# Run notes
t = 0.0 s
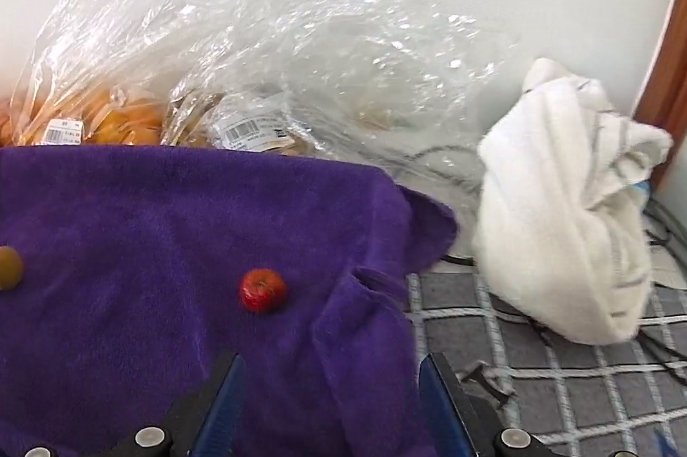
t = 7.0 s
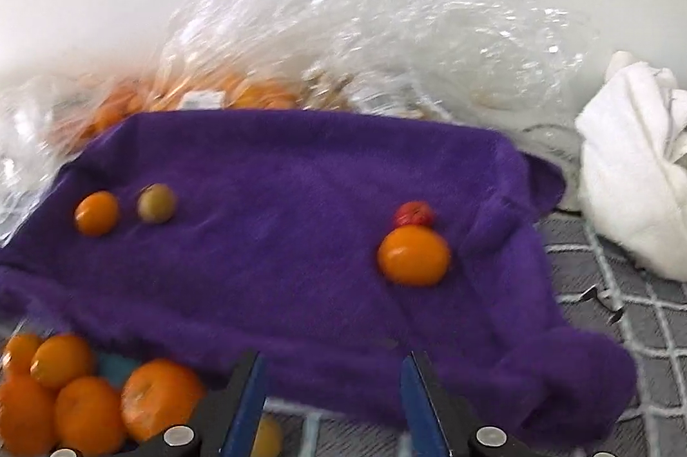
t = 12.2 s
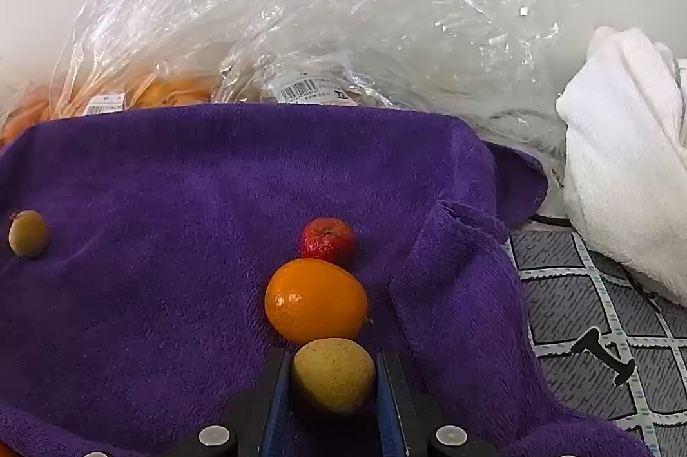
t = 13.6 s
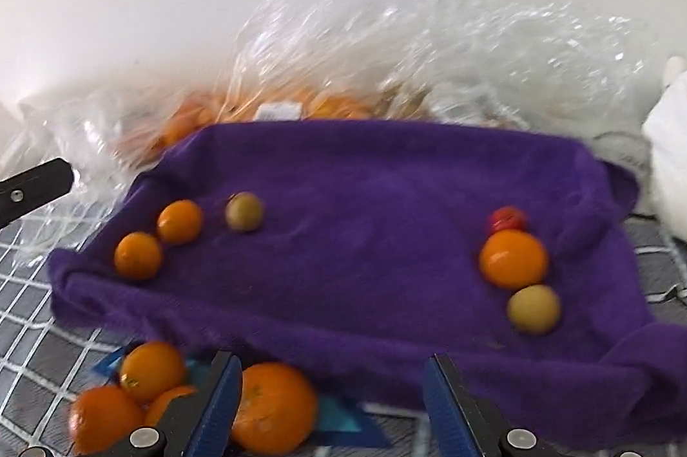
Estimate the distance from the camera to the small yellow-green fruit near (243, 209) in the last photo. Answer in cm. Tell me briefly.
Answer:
26.1 cm or so.
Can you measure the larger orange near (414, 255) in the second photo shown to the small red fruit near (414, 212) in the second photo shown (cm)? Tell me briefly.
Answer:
About 4.1 cm.
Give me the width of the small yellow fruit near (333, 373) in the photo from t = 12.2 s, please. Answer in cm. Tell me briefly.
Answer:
Roughly 2.4 cm.
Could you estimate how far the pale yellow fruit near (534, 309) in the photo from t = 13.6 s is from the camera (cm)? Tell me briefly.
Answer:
About 17.4 cm.
